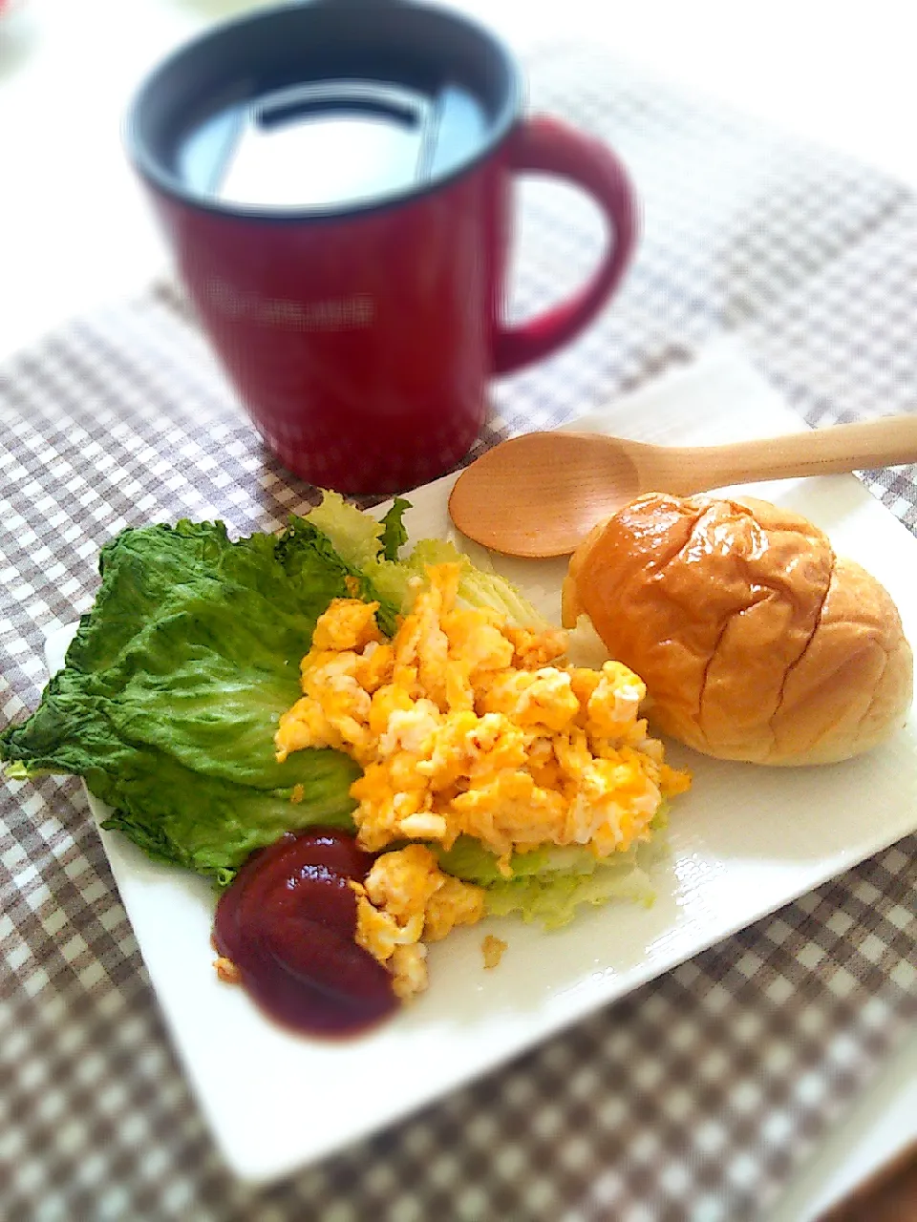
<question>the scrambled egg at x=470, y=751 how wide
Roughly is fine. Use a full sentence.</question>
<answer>The scrambled egg at x=470, y=751 has a width of 10 centimetres.</answer>
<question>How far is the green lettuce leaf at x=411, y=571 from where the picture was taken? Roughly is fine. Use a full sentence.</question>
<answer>From the viewpoint of this photo, the green lettuce leaf at x=411, y=571 is 41 centimetres away.</answer>
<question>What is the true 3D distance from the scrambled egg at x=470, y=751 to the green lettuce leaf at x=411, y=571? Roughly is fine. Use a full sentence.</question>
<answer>A straight line from the scrambled egg at x=470, y=751 to the green lettuce leaf at x=411, y=571 would be 6 centimetres long.</answer>
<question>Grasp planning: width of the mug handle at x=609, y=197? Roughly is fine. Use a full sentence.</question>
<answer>The mug handle at x=609, y=197 is approximately 4 centimetres in width.</answer>
